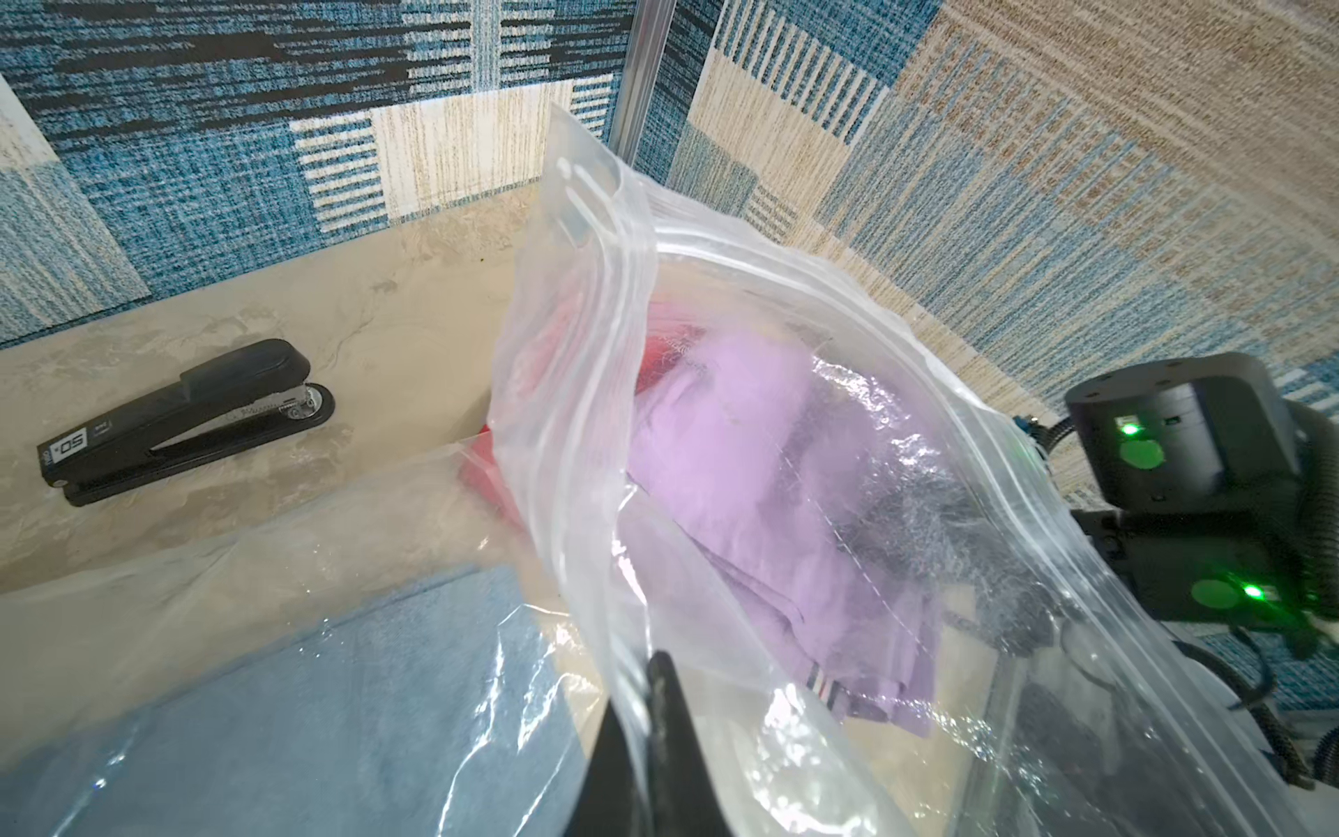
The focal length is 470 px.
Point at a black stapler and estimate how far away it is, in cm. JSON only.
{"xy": [182, 421], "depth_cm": 30.7}
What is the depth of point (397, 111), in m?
0.455
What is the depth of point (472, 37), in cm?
46.2
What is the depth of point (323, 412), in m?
0.376
